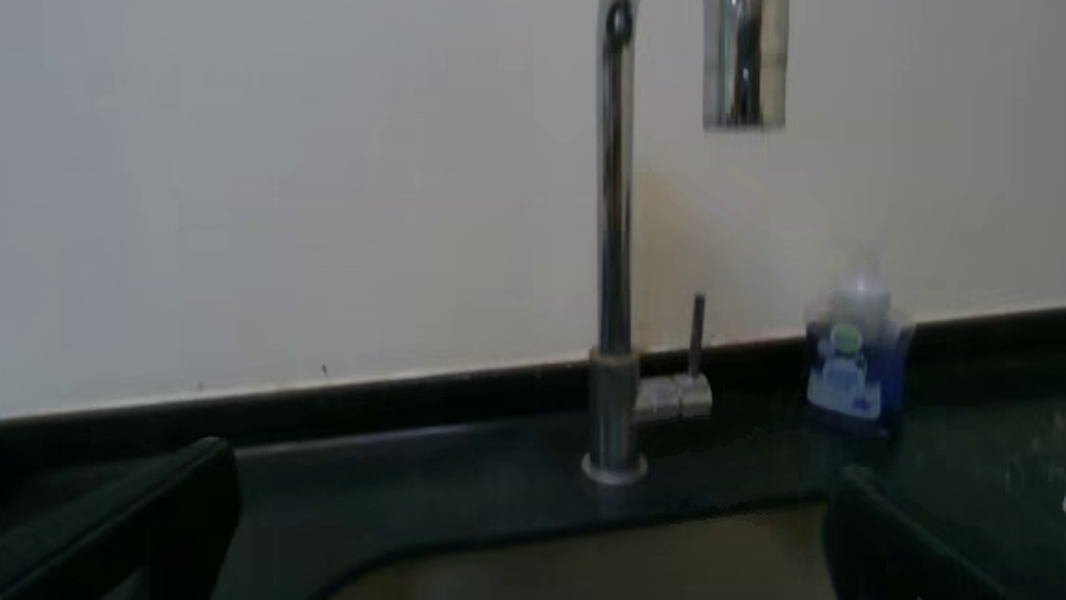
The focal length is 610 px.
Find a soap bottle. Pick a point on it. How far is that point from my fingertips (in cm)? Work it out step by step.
Where the fingertips would meet: pixel (532, 488), depth ≈ 9.7 cm
Soap bottle: pixel (858, 333), depth ≈ 46.5 cm
Ahead = object depth − fingertip depth = 46.5 − 9.7 = 36.8 cm
Right of the fingertips ≈ 25.4 cm
Down from the fingertips ≈ 1.1 cm
Straight-line distance = √(ahead² + right² + down²) = √(36.8² + 25.4² + 1.1²) = 44.7 cm
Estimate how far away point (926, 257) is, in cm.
56.3
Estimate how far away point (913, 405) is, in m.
0.518
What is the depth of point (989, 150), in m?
0.541
